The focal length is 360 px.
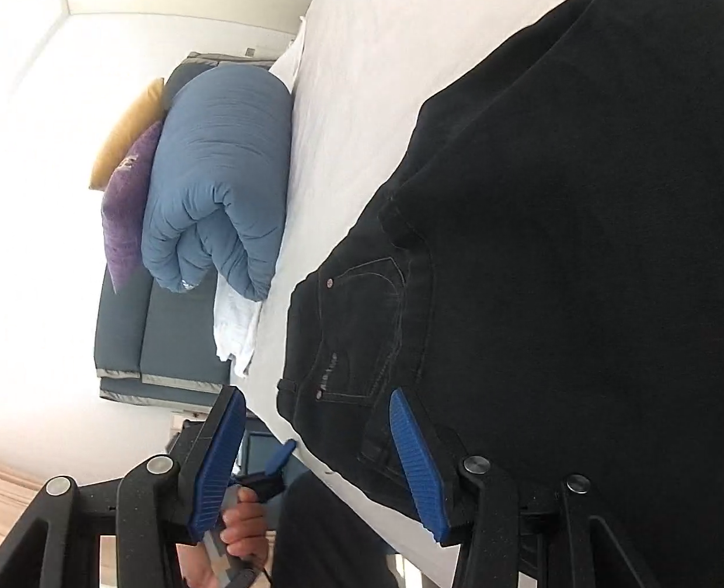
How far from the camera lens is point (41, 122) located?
62.51 inches

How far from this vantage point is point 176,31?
6.900 ft

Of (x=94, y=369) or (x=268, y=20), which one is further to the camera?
(x=268, y=20)

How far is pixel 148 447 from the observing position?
5.456 ft

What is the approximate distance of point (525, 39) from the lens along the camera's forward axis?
128 millimetres

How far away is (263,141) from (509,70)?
831mm

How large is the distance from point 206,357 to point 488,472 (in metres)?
1.79

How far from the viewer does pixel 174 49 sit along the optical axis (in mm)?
2083

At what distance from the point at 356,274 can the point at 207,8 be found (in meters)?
3.19

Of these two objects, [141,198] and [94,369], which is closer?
[141,198]

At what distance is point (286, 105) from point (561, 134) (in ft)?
3.58

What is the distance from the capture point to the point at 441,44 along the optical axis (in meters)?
0.26

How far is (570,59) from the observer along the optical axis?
10.8cm

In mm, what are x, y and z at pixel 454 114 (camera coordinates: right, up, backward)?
(56, 103, -187)

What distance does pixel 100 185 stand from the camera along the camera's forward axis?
95.1cm

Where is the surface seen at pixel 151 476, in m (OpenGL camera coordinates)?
(-0.046, -0.041, -0.064)

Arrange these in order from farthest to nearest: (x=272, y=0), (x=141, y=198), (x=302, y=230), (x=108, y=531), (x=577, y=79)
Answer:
(x=272, y=0)
(x=141, y=198)
(x=302, y=230)
(x=577, y=79)
(x=108, y=531)

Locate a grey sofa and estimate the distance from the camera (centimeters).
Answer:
(160,348), 160.1 centimeters
